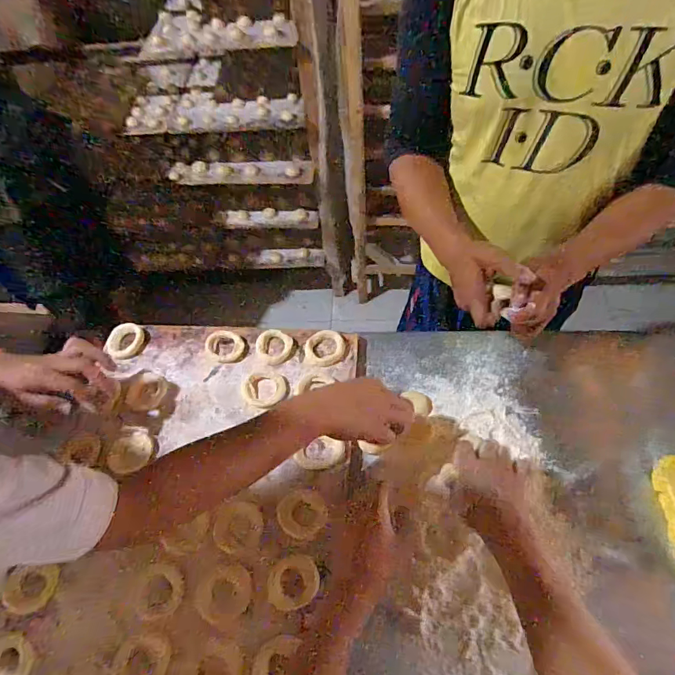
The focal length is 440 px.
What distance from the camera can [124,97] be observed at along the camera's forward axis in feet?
4.780

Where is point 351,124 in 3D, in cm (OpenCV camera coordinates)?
(4.6, -64.5, 143.8)

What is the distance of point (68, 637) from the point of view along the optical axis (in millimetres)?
492

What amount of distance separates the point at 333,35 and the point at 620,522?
1297mm

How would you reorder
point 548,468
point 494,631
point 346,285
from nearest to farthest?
point 494,631
point 548,468
point 346,285

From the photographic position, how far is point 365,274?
76.94 inches

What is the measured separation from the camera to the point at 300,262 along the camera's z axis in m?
1.922

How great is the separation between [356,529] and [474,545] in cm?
15.3

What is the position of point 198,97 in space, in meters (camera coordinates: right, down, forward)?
(-0.454, -0.777, 1.559)

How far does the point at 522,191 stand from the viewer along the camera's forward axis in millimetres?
687

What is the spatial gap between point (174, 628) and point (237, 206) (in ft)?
4.902

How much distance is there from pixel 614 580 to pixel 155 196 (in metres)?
1.665

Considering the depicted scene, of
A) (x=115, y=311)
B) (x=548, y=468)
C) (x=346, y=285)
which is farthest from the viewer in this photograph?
(x=346, y=285)

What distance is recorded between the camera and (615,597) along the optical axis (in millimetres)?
496

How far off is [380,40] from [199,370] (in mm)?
1050

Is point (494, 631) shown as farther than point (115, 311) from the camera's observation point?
No

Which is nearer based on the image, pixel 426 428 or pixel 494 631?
pixel 494 631

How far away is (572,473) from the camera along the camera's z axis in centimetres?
59.1

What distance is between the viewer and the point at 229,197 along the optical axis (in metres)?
1.705

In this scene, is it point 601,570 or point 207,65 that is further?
point 207,65

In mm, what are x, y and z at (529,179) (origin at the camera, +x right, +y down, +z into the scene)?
(288, -230, 674)

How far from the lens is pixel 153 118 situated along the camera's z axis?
1.473 meters

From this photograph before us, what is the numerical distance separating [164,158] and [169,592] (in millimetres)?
1455
